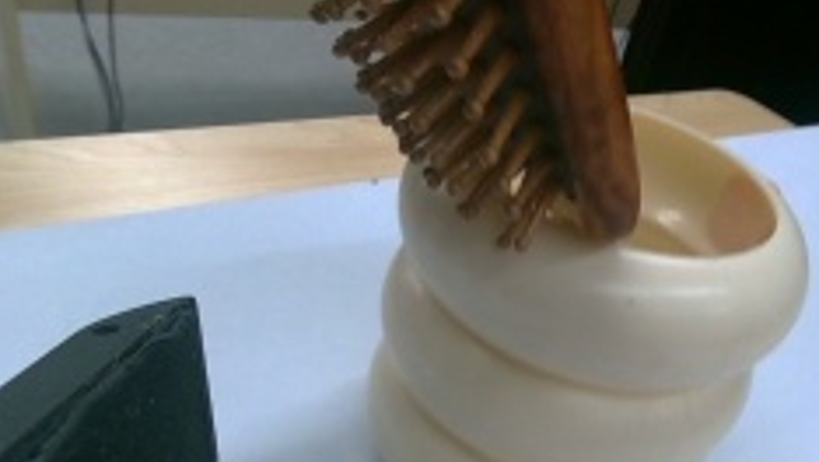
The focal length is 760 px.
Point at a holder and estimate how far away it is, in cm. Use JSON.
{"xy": [575, 365], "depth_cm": 16.7}
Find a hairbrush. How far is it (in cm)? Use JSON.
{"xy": [498, 50], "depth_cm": 11.8}
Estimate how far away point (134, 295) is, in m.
0.26
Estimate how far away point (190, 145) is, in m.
0.37
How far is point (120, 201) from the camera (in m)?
0.32
